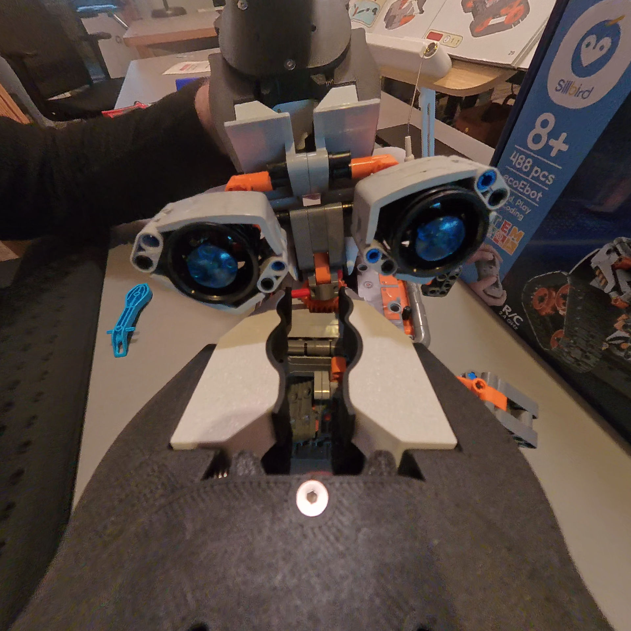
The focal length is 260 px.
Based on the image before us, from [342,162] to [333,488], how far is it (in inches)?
4.18

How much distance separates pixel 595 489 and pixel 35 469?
406 millimetres

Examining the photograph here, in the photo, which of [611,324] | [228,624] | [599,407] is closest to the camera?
[228,624]

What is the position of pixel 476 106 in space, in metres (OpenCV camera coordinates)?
(1.267, -1.645, 2.086)

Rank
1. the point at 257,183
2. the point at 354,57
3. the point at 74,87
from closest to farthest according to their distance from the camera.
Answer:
the point at 257,183 → the point at 354,57 → the point at 74,87

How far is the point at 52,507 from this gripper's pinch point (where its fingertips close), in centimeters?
24.5

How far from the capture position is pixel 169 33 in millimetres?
1348

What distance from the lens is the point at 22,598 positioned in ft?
0.518

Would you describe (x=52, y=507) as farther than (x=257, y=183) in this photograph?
Yes

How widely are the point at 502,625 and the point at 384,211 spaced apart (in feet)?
0.321

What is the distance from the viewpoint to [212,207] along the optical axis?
84 millimetres

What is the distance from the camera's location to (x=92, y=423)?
0.234m

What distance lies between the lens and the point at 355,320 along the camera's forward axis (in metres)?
0.105

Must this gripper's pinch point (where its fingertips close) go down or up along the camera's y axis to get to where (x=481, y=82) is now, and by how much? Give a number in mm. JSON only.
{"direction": "up", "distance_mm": 194}

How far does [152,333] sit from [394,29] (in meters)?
0.420

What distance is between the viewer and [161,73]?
1.127 meters

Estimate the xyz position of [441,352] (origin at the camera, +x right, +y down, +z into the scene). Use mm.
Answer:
(123, 36, 257)

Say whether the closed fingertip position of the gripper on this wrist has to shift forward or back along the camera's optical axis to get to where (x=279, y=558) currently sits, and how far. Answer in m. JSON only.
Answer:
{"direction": "back", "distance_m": 0.110}

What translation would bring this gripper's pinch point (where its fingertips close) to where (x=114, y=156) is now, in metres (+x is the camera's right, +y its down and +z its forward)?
(-0.213, -0.153, 0.128)

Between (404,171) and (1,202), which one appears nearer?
(404,171)

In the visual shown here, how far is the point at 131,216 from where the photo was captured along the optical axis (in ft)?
1.107

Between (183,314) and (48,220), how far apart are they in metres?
0.196

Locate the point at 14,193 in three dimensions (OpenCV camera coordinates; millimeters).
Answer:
(-316, -129, 278)

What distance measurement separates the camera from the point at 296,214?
4.31 inches

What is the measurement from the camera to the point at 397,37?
0.919ft

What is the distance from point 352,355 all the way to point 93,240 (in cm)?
43.2

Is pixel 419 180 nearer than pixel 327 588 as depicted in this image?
No
